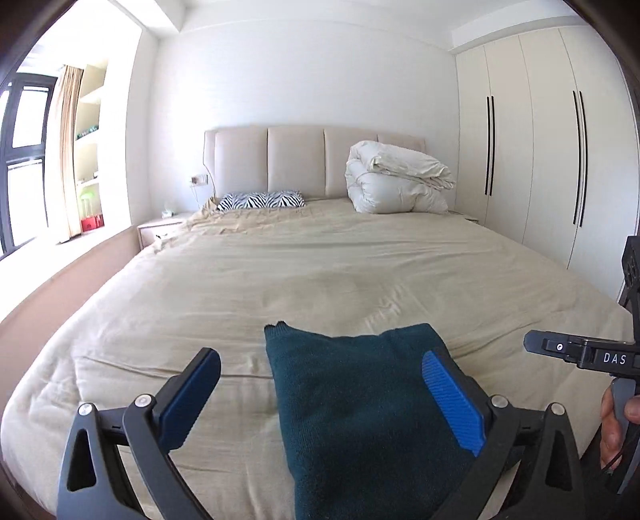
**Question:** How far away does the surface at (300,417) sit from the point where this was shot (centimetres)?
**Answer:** Roughly 20.2 cm

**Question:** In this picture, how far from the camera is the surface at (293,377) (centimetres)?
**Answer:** Roughly 24.6 cm

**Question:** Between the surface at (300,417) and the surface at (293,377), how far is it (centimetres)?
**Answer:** Roughly 5.1 cm

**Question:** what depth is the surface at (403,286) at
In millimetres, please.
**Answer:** Roughly 565 mm

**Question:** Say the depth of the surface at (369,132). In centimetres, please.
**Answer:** Roughly 182.7 cm

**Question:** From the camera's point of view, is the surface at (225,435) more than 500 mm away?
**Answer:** No

